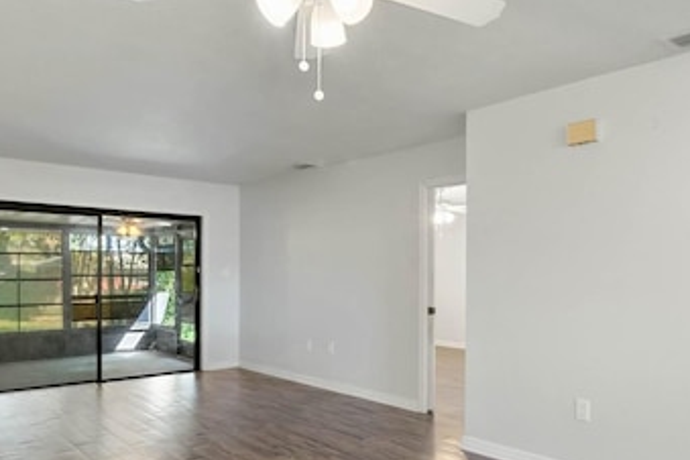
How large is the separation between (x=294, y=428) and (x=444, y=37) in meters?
3.15

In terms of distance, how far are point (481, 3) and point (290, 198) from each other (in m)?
5.06

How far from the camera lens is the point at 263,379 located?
6.55 meters

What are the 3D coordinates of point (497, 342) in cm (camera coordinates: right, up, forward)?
(105, -79, 381)

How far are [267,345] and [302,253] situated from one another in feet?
4.36

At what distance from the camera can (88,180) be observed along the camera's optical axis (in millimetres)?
6402

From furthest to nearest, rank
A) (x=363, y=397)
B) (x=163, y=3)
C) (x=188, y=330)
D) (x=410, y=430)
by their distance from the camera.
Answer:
(x=188, y=330)
(x=363, y=397)
(x=410, y=430)
(x=163, y=3)

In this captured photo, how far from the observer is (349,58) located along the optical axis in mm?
3157

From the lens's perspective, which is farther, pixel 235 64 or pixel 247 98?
pixel 247 98

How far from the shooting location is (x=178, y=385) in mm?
6114

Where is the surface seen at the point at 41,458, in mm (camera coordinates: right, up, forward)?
(-2037, -1549, 3708)

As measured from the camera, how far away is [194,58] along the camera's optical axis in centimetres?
317

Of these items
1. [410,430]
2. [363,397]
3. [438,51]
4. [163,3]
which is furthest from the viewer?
[363,397]

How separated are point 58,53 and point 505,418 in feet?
11.4

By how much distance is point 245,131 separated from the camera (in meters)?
4.72

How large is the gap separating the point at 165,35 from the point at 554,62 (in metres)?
2.06

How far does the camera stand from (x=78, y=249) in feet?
21.4

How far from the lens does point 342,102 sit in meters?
3.96

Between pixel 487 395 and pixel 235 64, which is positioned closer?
pixel 235 64

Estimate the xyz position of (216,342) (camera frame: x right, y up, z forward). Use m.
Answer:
(-1.67, -1.50, 7.28)

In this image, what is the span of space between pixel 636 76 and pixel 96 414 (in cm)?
482

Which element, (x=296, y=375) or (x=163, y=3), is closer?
(x=163, y=3)

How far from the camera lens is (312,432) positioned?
4358mm
